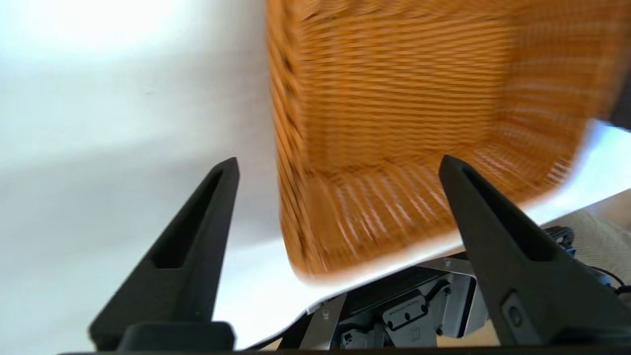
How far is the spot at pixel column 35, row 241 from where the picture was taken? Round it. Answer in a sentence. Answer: The spot at pixel column 35, row 241 sits 21 cm from the camera.
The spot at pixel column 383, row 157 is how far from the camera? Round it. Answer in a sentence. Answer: From the viewpoint of this photo, the spot at pixel column 383, row 157 is 28 cm away.
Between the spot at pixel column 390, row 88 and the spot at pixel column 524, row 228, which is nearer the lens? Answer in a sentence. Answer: Looking at the spot at pixel column 524, row 228 and the spot at pixel column 390, row 88, the camera sits closer to the spot at pixel column 524, row 228.
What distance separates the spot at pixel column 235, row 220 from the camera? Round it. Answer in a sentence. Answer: The range from the camera to the spot at pixel column 235, row 220 is 27 cm.
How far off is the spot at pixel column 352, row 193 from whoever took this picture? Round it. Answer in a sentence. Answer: Looking through the camera, the spot at pixel column 352, row 193 is about 26 cm away.
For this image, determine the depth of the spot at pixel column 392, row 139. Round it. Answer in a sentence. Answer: The camera sees the spot at pixel column 392, row 139 at a depth of 28 cm.
